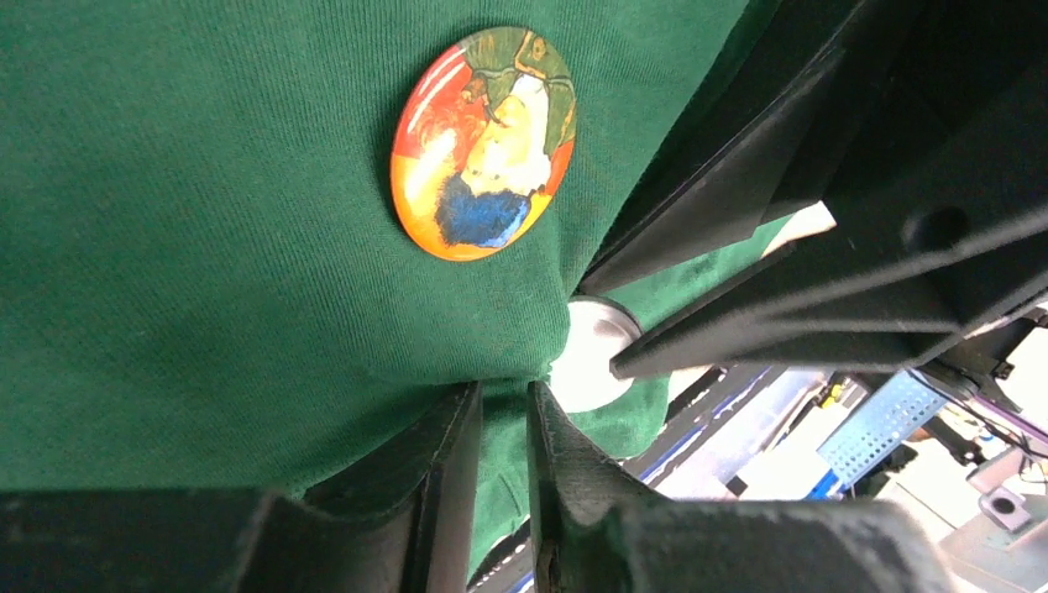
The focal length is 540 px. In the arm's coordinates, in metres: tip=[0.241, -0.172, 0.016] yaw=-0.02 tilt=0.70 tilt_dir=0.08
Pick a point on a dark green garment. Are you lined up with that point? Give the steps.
Dark green garment: pixel (237, 330)
Where the gripper would land if lowered straight down: (504, 386)
Error right in the picture ≈ -0.052 m
Error up in the picture ≈ 0.056 m
Picture right, in the arm's axes = (cos(yaw), sin(yaw)) = (cos(-0.02), sin(-0.02)) = (1.000, -0.020)
Picture up, in the arm's axes = (-sin(yaw), cos(yaw)) = (0.020, 1.000)
Move = error right × picture right + error up × picture up = -0.052 × (1.000, -0.020) + 0.056 × (0.020, 1.000) = (-0.051, 0.057) m
Goal = tip + move = (0.241, -0.172) + (-0.051, 0.057) = (0.190, -0.115) m
Length of the move = √((-0.051)² + 0.057²) = 0.076 m
Lined up (within 0.02 m)? 0.076 ≥ 0.02, so no
